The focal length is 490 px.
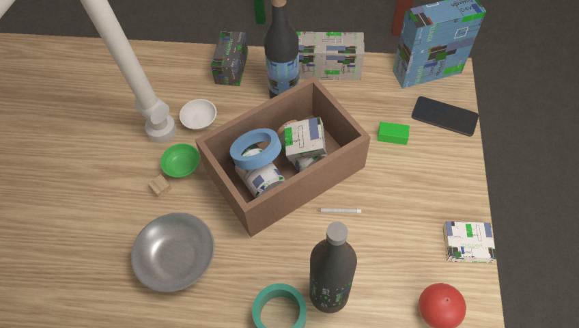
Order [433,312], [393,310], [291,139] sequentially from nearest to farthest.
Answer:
1. [433,312]
2. [393,310]
3. [291,139]

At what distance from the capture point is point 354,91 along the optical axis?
1205 millimetres

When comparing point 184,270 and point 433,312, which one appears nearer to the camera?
point 433,312

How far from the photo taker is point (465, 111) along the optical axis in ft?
3.78

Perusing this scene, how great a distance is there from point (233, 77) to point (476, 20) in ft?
1.89

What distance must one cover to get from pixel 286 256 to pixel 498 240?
3.808ft

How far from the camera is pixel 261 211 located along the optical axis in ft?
3.12

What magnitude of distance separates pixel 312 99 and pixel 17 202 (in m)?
0.70

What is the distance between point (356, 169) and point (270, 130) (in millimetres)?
213

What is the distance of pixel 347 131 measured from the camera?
1.04 m

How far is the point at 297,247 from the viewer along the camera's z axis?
3.268 feet

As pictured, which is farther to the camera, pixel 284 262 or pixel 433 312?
pixel 284 262

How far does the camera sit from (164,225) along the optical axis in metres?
1.01

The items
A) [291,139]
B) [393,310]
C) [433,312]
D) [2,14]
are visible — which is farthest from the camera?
[291,139]

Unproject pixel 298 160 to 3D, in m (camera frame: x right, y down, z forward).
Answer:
(0.020, -0.008, 1.036)

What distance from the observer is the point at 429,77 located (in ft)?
3.93

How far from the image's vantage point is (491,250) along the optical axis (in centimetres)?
95.1

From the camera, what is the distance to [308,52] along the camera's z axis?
1149mm

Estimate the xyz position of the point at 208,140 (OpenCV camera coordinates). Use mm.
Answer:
(-167, -49, 1005)

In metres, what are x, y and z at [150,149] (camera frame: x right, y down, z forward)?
(-0.325, -0.034, 1.134)

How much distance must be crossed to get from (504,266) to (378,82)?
97.9 cm

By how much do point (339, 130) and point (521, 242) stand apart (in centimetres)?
112.8

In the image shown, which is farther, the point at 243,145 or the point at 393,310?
the point at 243,145
